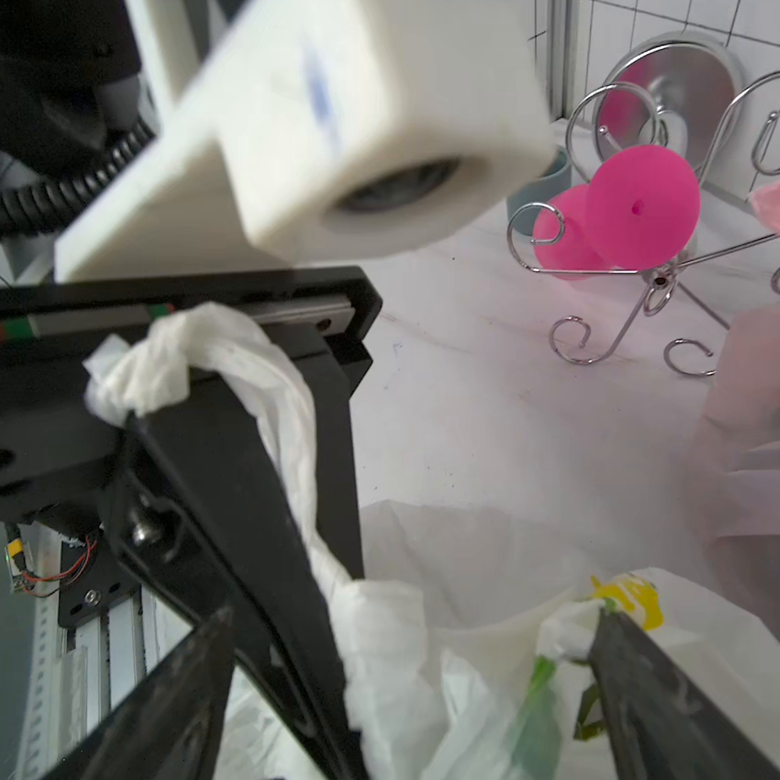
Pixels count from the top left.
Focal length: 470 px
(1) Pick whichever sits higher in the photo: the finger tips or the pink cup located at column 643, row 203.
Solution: the pink cup located at column 643, row 203
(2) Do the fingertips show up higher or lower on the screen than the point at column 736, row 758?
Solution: higher
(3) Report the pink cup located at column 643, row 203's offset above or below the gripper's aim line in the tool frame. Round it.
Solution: up by 4 cm
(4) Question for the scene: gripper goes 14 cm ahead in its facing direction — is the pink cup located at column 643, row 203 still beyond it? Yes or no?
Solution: yes
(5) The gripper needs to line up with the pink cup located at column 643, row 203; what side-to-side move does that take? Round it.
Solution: right by 16 cm
